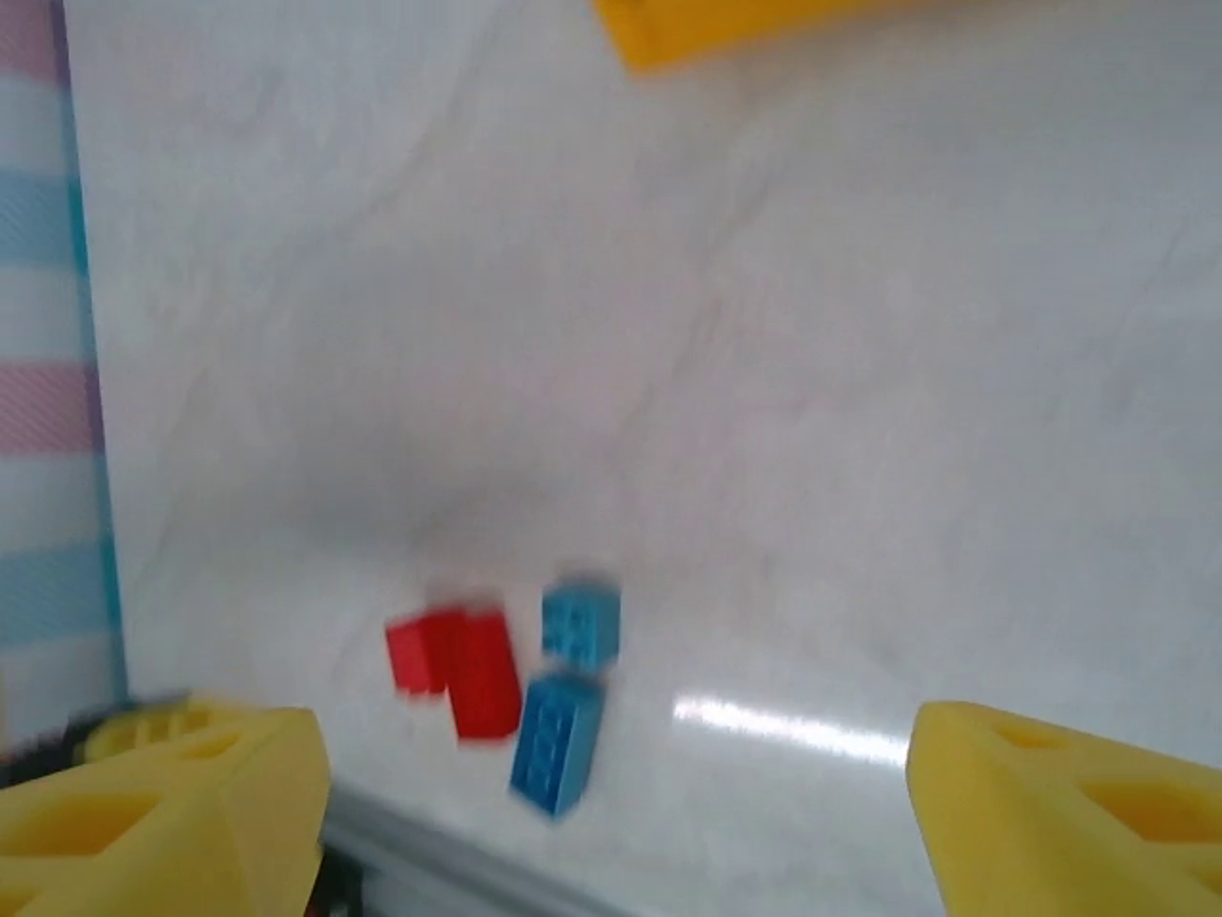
Give your best guess for how wide the red lego at pixel (485, 688) is.
(a) 3.6 centimeters (b) 2.2 centimeters (c) 5.9 centimeters
=> (a) 3.6 centimeters
In the real world, how long is the red lego at pixel (485, 688)?
(a) 2.0 centimeters (b) 2.9 centimeters (c) 6.1 centimeters (d) 4.2 centimeters
=> (c) 6.1 centimeters
How long is the blue lego at pixel (562, 715) in actual size?
(a) 6.9 centimeters (b) 17.2 centimeters (c) 4.4 centimeters (d) 10.9 centimeters
=> (a) 6.9 centimeters
Jaw opening for the blue lego at pixel (562, 715)?
(a) 5.5 centimeters (b) 3.7 centimeters (c) 8.0 centimeters (d) 2.5 centimeters
=> (b) 3.7 centimeters
